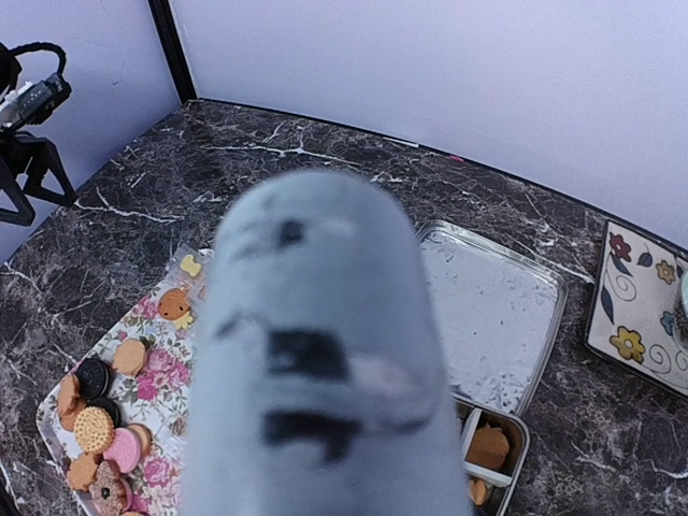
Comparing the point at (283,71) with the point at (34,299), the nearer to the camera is the point at (34,299).
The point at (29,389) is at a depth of 32.2 cm.
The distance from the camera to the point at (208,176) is 53.0 cm.
